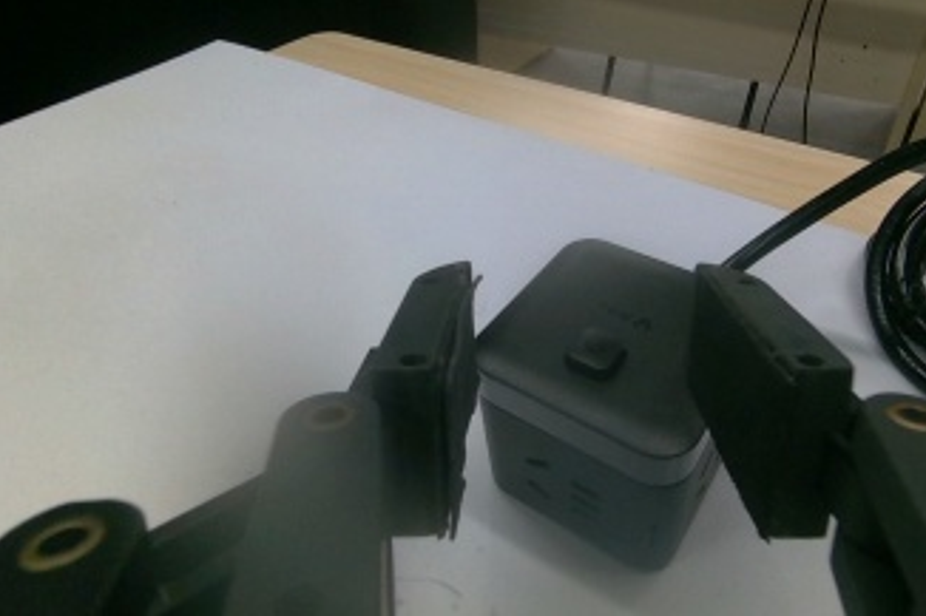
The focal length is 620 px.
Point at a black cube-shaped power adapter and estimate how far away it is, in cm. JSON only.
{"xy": [595, 393], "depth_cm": 14.1}
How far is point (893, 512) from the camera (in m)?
0.058
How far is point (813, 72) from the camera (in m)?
1.243
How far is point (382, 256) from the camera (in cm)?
27.3
